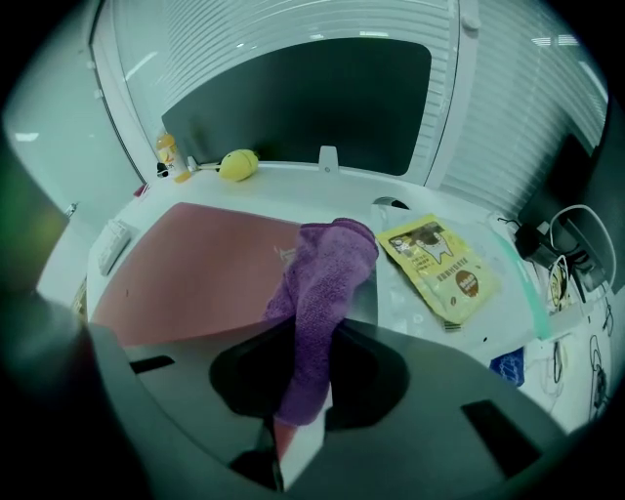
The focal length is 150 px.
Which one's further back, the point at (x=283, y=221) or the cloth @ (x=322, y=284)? point at (x=283, y=221)
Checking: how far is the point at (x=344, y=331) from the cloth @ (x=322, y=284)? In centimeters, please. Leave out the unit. 3.2
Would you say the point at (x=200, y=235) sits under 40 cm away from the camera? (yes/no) Yes.
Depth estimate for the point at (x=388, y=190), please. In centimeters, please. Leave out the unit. 24.9
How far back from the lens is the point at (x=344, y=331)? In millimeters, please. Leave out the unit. 76
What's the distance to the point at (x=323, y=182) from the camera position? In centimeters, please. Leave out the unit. 27.9
